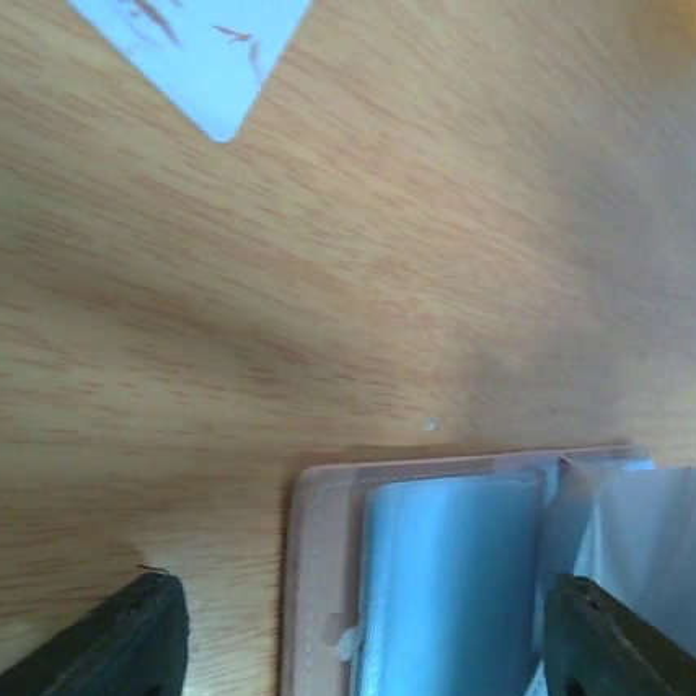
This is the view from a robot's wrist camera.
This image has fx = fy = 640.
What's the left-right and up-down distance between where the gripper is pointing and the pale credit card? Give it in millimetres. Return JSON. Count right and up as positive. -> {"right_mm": -25, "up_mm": 76}
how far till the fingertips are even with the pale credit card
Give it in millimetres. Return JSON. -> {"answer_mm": 39}
